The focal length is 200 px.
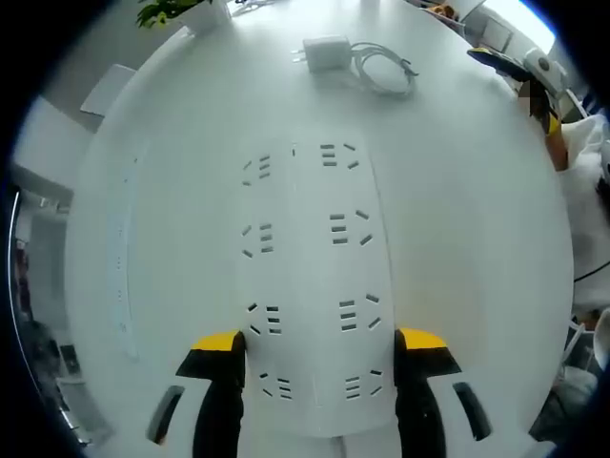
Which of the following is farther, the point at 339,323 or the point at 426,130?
the point at 426,130

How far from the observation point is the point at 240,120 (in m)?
0.16

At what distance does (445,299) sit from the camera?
12.0cm

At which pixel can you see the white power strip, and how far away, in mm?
(310,277), 96 mm

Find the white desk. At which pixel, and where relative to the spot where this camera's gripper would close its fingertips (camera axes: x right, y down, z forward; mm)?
(143, 239), offset (-169, -50, 26)

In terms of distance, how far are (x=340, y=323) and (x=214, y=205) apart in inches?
4.96

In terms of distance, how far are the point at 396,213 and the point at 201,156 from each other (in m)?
0.17

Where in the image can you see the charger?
[324, 52]

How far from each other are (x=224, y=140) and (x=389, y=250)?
168 mm

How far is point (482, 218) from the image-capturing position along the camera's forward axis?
0.12 metres

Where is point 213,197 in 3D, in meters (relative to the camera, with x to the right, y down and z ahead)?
(-0.081, -0.033, 0.148)

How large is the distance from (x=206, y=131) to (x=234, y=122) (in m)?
0.03

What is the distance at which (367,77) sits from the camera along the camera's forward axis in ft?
0.47

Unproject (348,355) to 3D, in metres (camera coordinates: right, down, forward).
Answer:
(0.017, 0.057, 0.086)

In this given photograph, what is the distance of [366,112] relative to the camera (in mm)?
150

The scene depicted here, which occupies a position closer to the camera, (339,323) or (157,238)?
(339,323)

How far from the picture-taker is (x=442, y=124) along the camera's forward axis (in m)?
0.14

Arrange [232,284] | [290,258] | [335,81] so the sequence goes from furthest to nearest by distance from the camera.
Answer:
[335,81] → [232,284] → [290,258]

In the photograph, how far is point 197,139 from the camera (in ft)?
0.53

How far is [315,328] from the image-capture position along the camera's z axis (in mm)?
89
